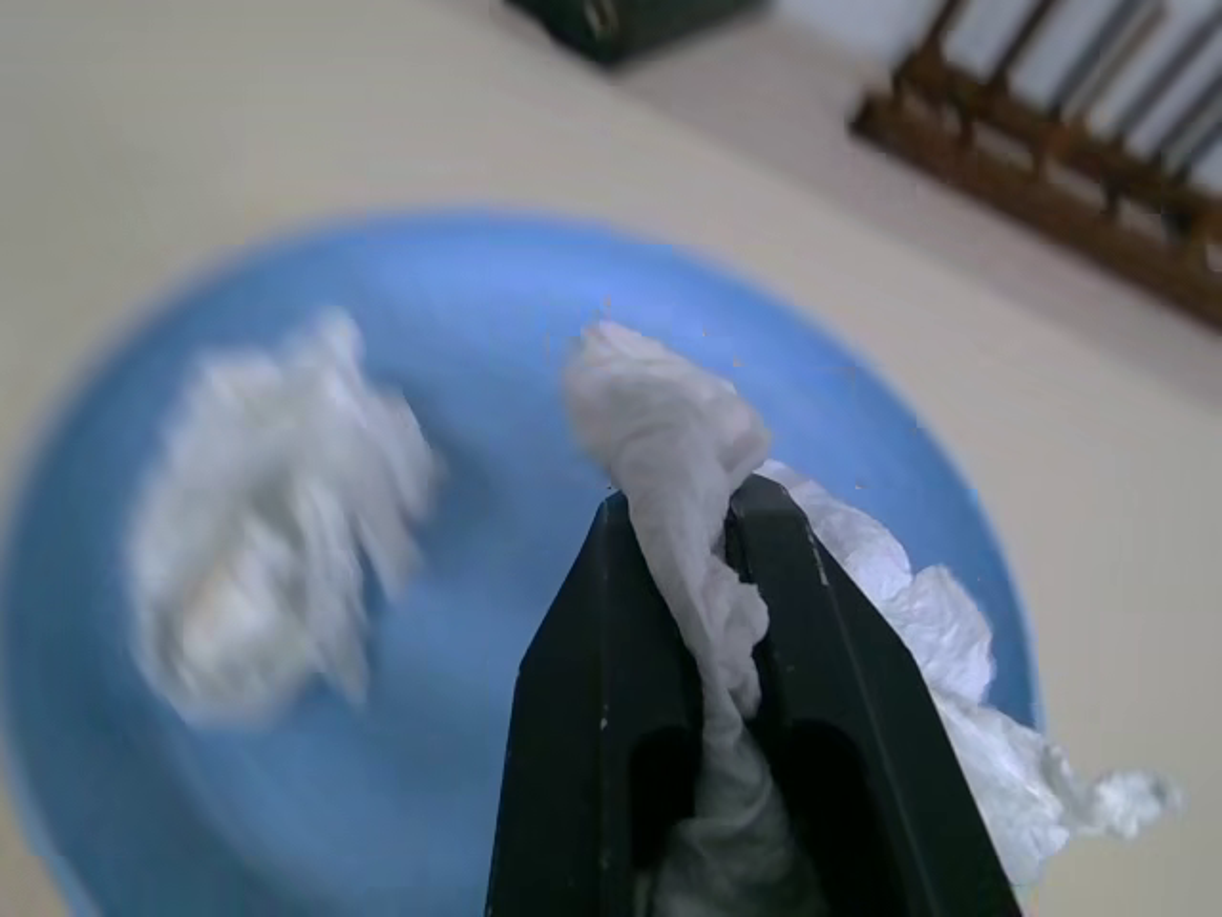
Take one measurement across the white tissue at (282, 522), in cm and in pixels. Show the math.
Actual span ≈ 5.1 cm
Opposite edges: (152, 473), (407, 570)
Apparent span = √((407 − 152)² + (570 − 473)²) = 273 px
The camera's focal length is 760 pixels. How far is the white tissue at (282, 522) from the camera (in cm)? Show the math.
Distance from the camera = focal length × actual span ÷ apparent span = 760 × 5.1 ÷ 273 = 14.2 cm
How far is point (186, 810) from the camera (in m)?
0.115
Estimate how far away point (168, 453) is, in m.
0.144
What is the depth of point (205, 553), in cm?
13.3
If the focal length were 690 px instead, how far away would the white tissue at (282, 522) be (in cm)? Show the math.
Distance from the camera = focal length × actual span ÷ apparent span = 690 × 5.1 ÷ 273 = 12.9 cm
